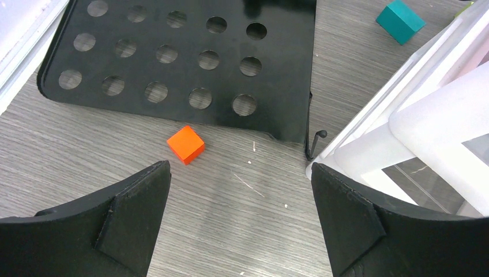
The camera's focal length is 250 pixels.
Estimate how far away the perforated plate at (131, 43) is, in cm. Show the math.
Real size ≈ 28.4 cm
Opposite edges: (49, 48), (311, 71)
Size in pixels = √((311 − 49)² + (71 − 48)²) = 263 px
Distance from the camera = focal length × real size / size in pixels = 250 × 28.4 / 263 = 27.0 cm
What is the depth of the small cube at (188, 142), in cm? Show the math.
Real size ≈ 2.6 cm
Opposite edges: (176, 154), (197, 135)
Size in pixels = √((197 − 176)² + (154 − 135)²) = 28 px
Distance from the camera = focal length × real size / size in pixels = 250 × 2.6 / 28 = 23.2 cm
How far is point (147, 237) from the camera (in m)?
0.12
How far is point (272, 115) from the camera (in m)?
0.26
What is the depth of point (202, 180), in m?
0.24
